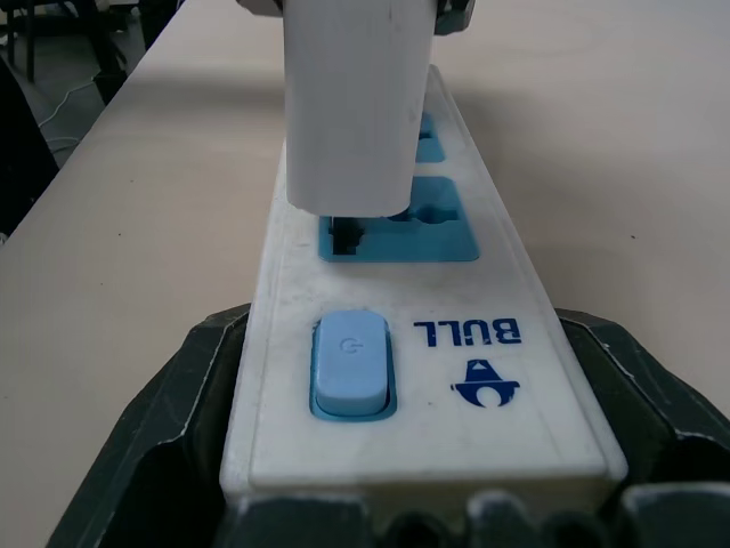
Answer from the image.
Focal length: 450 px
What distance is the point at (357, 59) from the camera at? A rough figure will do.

6 cm

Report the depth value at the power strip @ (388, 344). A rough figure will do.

7 cm

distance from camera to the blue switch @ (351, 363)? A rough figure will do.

6 cm

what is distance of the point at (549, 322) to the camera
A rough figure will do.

7 cm

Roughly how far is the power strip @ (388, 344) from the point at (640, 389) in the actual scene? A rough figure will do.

4 cm

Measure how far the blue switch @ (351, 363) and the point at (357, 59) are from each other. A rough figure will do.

4 cm

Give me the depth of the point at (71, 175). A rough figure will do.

19 cm

